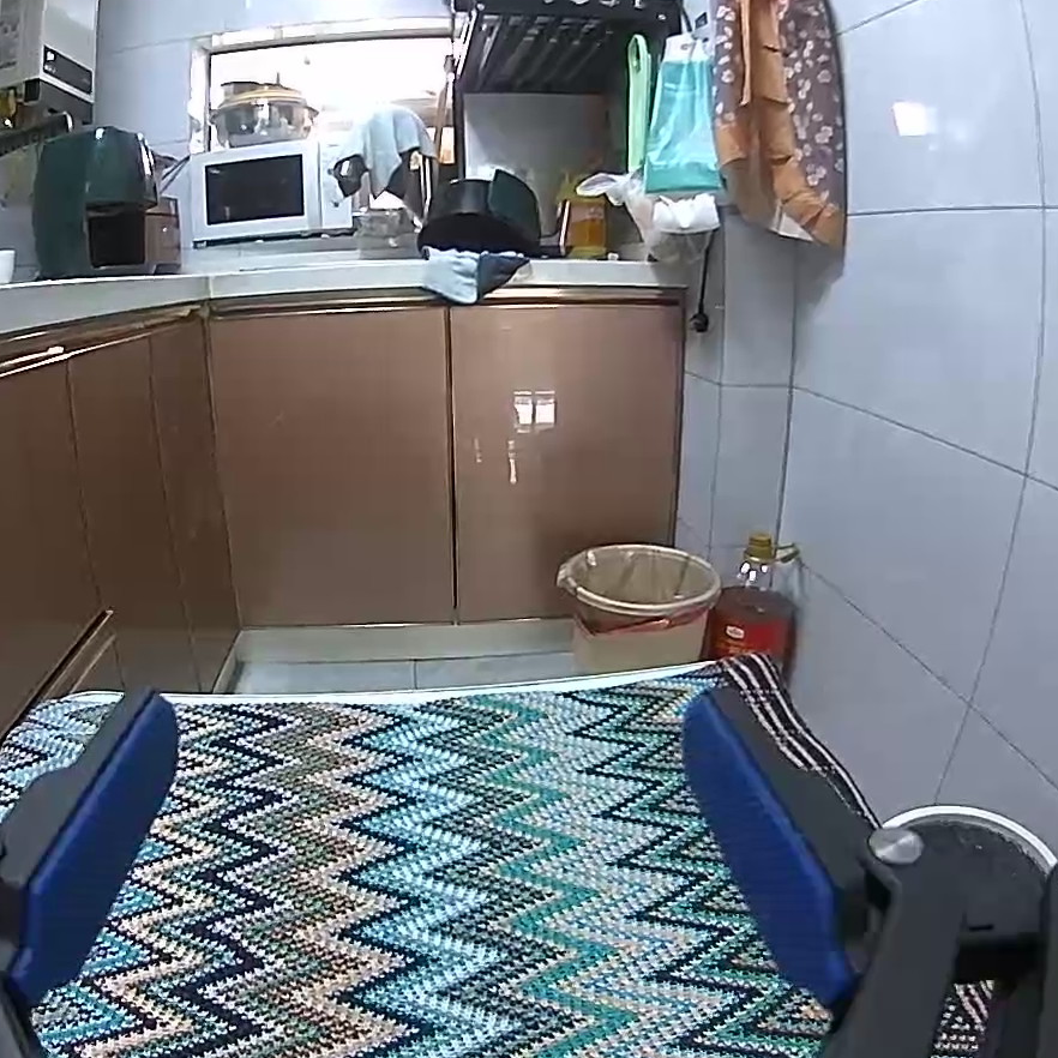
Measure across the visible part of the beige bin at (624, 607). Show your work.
Real size ~ 23.8 cm
Edges: (575, 613), (718, 596)
Apparent size = sqrt((718 - 575)**2 + (613 - 596)**2) = 144 px
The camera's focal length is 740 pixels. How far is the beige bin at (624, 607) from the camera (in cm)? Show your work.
Depth = focal length * real size / apparent size = 740 * 23.8 / 144 = 122.3 cm
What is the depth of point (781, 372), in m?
1.188
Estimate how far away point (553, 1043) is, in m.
0.263
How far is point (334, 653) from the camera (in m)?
1.503
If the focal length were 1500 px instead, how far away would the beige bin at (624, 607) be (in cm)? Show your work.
Depth = focal length * real size / apparent size = 1500 * 23.8 / 144 = 247.9 cm
